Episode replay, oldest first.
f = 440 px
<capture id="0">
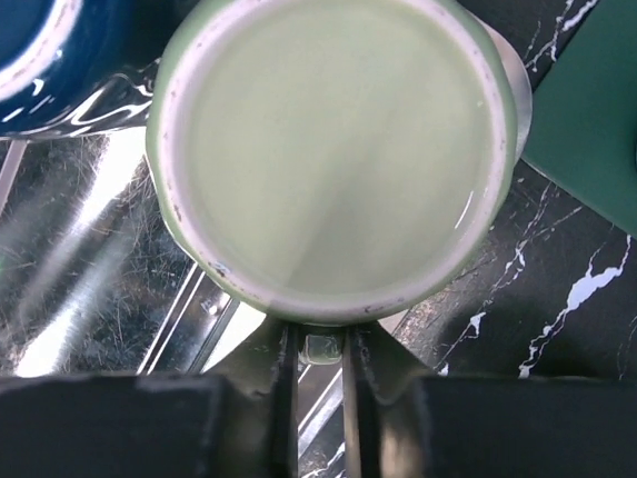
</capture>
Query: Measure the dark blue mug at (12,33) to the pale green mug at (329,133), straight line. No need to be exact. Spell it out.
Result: Six centimetres
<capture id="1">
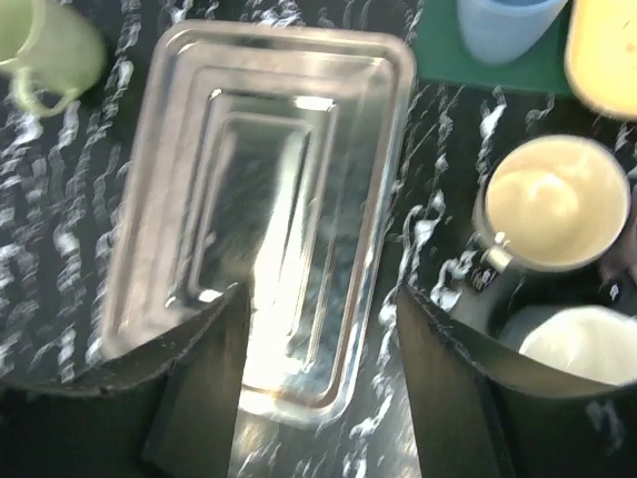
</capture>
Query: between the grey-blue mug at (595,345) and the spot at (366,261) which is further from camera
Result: The spot at (366,261)
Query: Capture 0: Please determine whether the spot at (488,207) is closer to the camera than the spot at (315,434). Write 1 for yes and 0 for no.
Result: 1
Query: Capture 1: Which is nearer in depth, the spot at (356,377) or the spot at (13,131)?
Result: The spot at (356,377)
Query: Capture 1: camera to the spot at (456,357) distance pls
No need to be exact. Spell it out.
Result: Eight centimetres
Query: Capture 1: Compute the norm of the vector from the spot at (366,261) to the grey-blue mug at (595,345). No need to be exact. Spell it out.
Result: Nineteen centimetres
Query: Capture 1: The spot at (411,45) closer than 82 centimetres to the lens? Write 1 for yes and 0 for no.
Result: 1
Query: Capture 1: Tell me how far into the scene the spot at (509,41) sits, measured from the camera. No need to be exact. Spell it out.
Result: Thirty-one centimetres
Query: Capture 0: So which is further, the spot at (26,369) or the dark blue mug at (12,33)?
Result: The spot at (26,369)
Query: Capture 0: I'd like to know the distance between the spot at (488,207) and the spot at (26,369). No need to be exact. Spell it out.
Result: Twenty-two centimetres
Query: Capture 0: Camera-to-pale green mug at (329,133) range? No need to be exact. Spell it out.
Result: Nine centimetres
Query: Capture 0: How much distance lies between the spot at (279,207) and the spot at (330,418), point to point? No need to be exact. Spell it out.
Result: Sixteen centimetres
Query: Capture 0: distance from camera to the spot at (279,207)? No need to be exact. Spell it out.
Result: Nine centimetres
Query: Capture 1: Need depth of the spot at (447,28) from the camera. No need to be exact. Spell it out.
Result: Thirty-eight centimetres
